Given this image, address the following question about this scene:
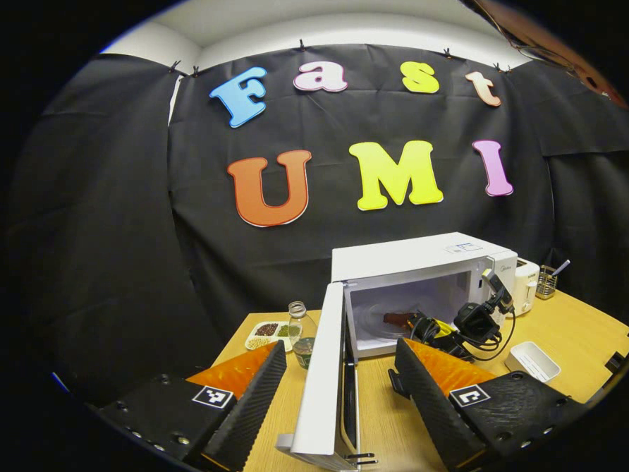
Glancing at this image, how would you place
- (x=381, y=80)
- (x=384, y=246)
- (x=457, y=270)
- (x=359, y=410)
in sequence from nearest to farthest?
1. (x=359, y=410)
2. (x=457, y=270)
3. (x=384, y=246)
4. (x=381, y=80)

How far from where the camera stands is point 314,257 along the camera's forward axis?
30.28 inches

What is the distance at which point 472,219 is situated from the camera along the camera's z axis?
72.0 cm

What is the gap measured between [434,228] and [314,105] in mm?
703

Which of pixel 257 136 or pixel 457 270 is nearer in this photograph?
pixel 457 270

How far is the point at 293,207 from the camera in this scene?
2.505ft

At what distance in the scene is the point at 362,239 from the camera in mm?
769

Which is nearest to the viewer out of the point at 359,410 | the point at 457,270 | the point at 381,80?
the point at 359,410

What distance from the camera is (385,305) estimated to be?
583 mm

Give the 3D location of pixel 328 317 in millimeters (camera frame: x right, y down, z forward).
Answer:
(16, 114, 260)

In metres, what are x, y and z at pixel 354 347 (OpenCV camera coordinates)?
(0.076, 0.262, 0.410)

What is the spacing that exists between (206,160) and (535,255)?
5.020ft

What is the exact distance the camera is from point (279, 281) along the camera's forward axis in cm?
77.5

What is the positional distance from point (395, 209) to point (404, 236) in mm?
118

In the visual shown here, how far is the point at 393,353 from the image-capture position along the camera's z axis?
428 mm

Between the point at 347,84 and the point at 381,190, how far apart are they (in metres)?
0.535

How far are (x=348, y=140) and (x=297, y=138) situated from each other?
0.610 ft

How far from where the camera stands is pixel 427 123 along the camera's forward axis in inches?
28.40

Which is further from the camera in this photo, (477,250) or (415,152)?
(415,152)

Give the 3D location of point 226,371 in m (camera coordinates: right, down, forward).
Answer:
(-0.051, 0.081, 0.095)

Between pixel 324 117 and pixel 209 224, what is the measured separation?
0.609m

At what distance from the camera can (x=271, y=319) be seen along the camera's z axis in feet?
2.236

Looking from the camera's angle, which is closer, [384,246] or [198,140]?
[384,246]
